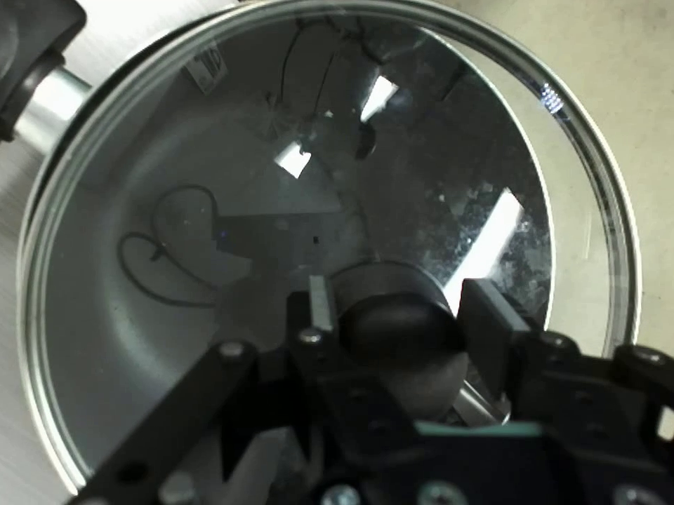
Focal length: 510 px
**Verify: the knob at pixel (402, 326) has smaller depth from the camera than the point at (351, 229). Write 1 for yes and 0 for no.**
1

**Verify: the point at (526, 82) has smaller depth from the camera than the point at (513, 356). Write 1 for yes and 0 for no.**
0

**Verify: the lid at pixel (265, 225) has smaller depth from the camera than the point at (670, 60). Write 1 for yes and 0 for no.**
1

**Verify: the point at (439, 205) has smaller depth from the camera than the point at (96, 191). Write 1 for yes and 0 for no.**
0

**What's the camera depth reading for the point at (366, 207)? Answer in m.**
0.214 m

**Measure the lid at pixel (265, 225) to the knob at pixel (402, 326), straight line. Answer in m.**
0.077 m

